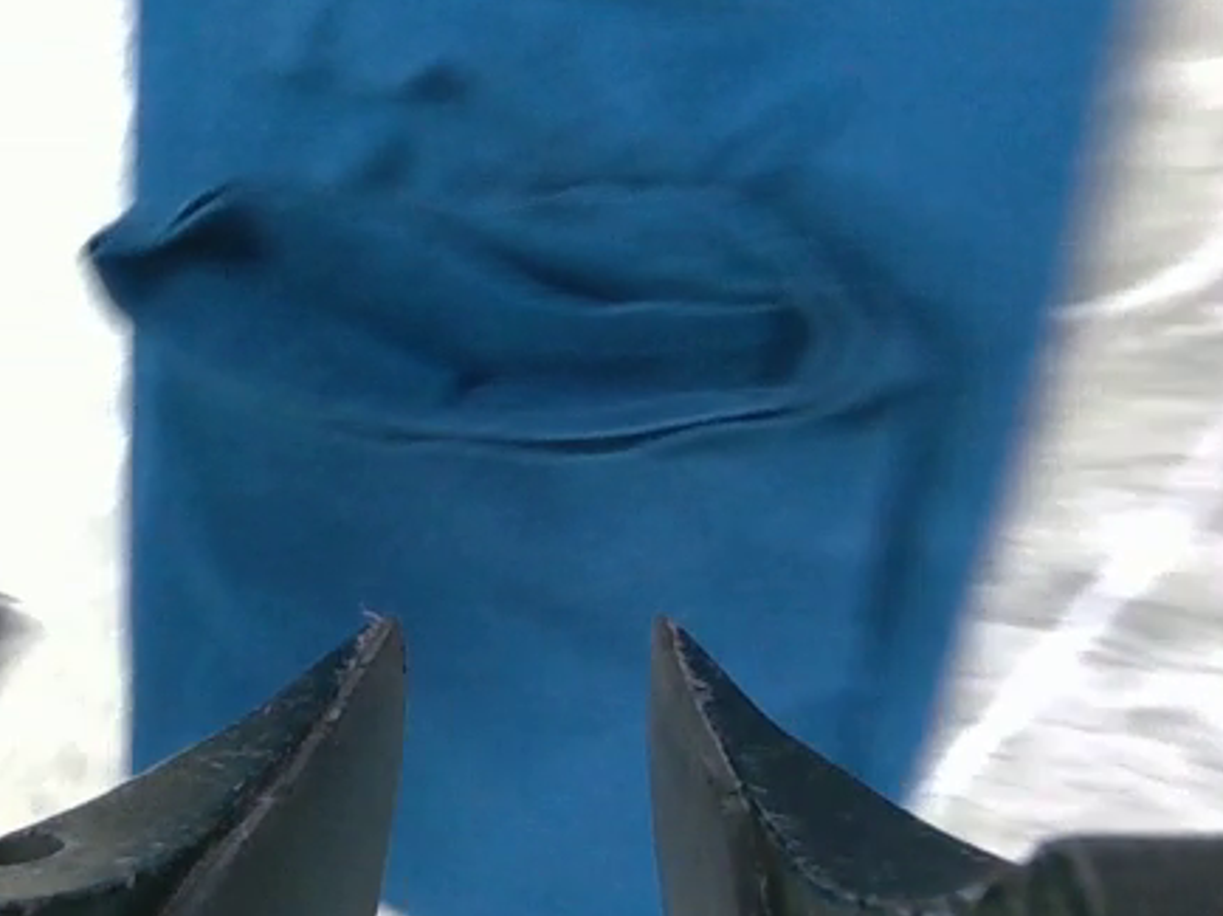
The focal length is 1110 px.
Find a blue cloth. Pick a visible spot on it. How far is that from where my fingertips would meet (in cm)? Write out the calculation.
Where the fingertips would meet: at (521, 648), depth ≈ 14.9 cm
Blue cloth: at (584, 255), depth ≈ 24.6 cm
Forward = object depth - fingertip depth = 24.6 - 14.9 = 9.7 cm
Right of the fingertips ≈ 1.1 cm
Down from the fingertips ≈ -7.5 cm
Distance = sqrt(forward^2 + right^2 + down^2) = sqrt(9.7^2 + 1.1^2 + (-7.5)^2) = 12.3 cm
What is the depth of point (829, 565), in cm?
24.4
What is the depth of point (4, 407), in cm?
31.7
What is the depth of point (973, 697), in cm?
24.3
